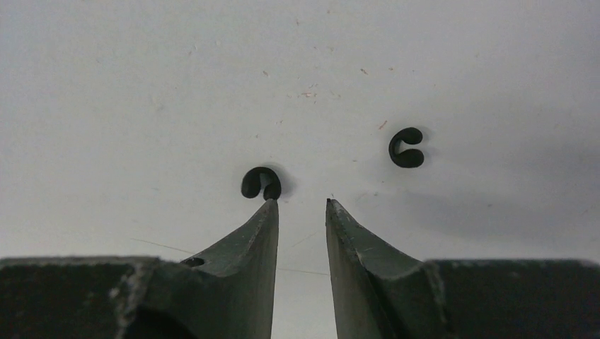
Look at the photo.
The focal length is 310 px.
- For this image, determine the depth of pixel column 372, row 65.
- about 0.194 m
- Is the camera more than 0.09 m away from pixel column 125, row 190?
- yes
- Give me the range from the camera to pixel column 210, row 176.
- about 0.205 m
